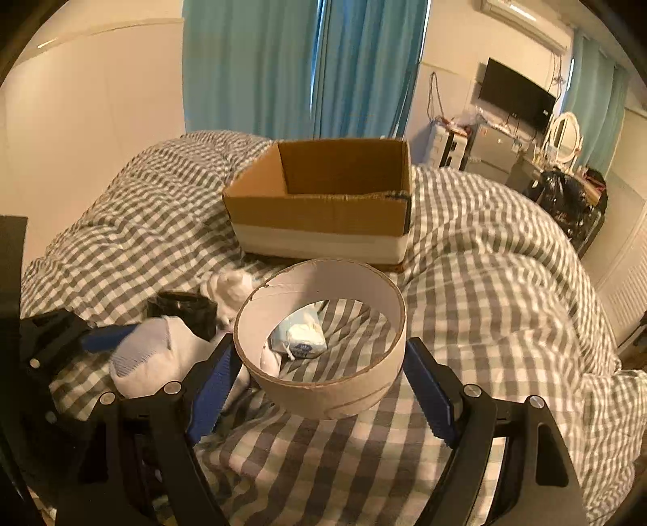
Find a bed. Give the pixel, then the depth in centimeters.
=> (485, 283), 21.1 cm
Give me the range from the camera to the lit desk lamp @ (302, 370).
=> This image doesn't seem to have a lit desk lamp in it.
